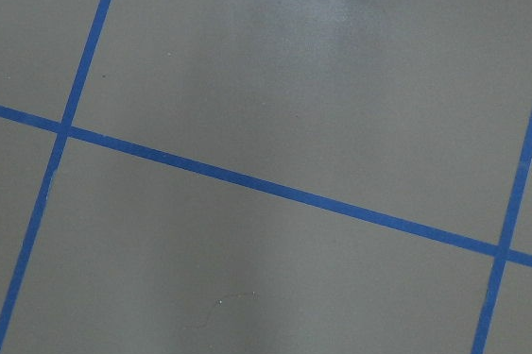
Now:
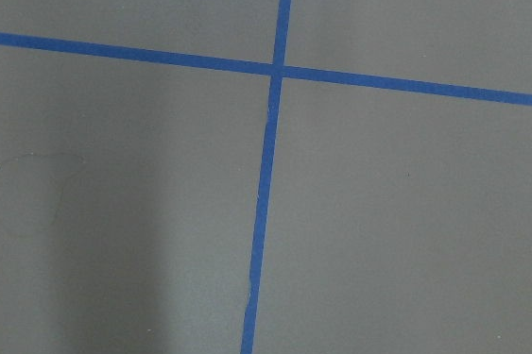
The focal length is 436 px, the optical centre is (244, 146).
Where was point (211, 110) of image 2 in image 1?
[428, 280]
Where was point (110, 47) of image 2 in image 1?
[341, 204]
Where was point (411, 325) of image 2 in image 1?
out of view
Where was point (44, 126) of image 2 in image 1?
[268, 268]
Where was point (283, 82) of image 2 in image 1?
[503, 264]
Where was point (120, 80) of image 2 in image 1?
[345, 236]
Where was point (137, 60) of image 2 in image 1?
[364, 220]
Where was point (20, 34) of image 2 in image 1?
[261, 179]
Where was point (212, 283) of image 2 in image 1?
out of view
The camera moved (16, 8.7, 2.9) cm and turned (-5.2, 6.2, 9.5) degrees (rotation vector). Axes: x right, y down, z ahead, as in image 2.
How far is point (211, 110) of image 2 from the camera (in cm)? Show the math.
Same point in image 1: (428, 280)
Lens distortion: small
Without the rotation = (428, 280) rotated by (5.2, -6.2, -9.5) degrees = (387, 207)
Shift in x = 387 - 211 = 176 px
Pixels from centre = 387 - 244 = 143 px
Depth = (focal length * move right - pixels from centre * move ahead) / shift = (436 * 16 - 143 * 2.9) / 176 = (6976 - 414.7) / 176 = 6561.3 / 176 = 37.3 cm
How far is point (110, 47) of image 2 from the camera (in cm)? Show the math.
Same point in image 1: (341, 204)
Lens distortion: small
Without the rotation = (341, 204) rotated by (5.2, -6.2, -9.5) degrees = (297, 151)
Shift in x = 297 - 110 = 187 px
Pixels from centre = 297 - 244 = 53 px
Depth = (focal length * move right - pixels from centre * move ahead) / shift = (436 * 16 - 53 * 2.9) / 187 = (6976 - 153.7) / 187 = 6822.3 / 187 = 36.5 cm
